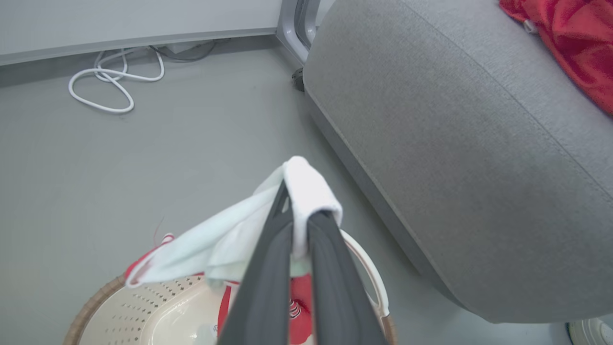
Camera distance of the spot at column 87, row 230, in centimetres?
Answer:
Approx. 36.0 centimetres.
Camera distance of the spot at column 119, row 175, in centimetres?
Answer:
Approx. 41.7 centimetres.
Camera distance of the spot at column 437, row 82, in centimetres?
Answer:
Approx. 27.9 centimetres.
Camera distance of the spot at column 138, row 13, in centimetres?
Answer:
Approx. 46.1 centimetres.
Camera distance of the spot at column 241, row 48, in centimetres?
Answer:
Approx. 69.5 centimetres.
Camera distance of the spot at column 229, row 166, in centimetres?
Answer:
Approx. 48.8 centimetres.
